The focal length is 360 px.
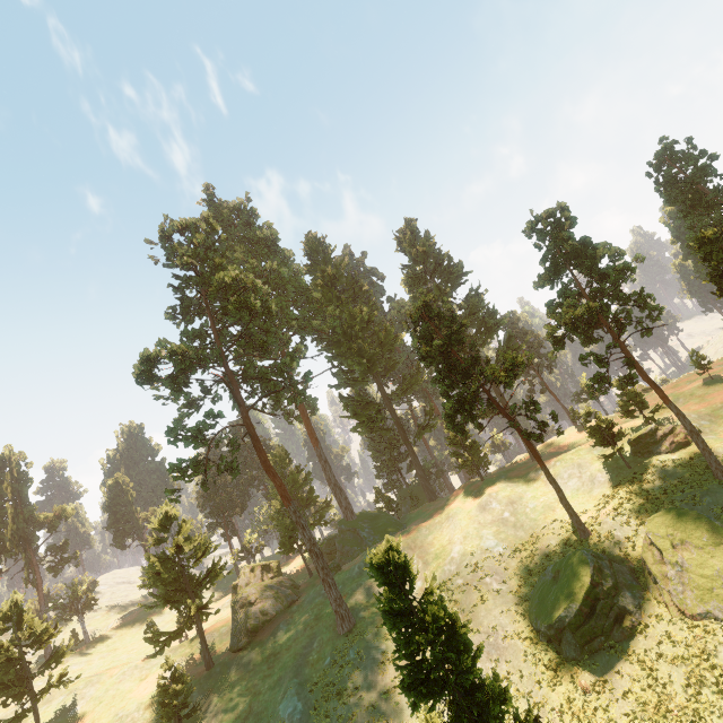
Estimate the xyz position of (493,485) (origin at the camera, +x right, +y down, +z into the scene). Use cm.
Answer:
(1547, 1454, 4250)

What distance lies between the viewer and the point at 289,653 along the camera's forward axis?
111 feet

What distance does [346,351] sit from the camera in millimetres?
57562

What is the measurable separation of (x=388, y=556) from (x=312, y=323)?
41.1 meters

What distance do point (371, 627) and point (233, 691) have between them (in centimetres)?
1347

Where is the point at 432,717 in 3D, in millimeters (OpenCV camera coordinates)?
(3278, 16545, 16781)

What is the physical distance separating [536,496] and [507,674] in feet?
54.4

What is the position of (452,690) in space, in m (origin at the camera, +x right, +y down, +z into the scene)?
(3.67, 13.29, 14.59)

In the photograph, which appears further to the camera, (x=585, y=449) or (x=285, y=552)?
(x=285, y=552)

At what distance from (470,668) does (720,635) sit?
46.3 ft

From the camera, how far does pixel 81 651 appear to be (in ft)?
179

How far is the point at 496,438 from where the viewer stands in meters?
68.8

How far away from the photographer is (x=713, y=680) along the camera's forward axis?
56.6ft

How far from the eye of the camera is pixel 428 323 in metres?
33.0

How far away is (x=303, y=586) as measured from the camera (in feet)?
151

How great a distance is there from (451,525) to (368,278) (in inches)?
1981

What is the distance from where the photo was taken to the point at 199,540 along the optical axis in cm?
3984

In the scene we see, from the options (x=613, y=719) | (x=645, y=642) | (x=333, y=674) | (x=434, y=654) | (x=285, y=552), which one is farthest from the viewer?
(x=285, y=552)

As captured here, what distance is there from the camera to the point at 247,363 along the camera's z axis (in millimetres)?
42594

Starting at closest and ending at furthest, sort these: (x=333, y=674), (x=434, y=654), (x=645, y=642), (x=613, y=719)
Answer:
(x=434, y=654) → (x=613, y=719) → (x=645, y=642) → (x=333, y=674)

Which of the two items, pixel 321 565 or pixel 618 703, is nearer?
pixel 618 703

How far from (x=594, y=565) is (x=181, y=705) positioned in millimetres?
33610

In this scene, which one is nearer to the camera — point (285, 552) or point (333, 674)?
point (333, 674)
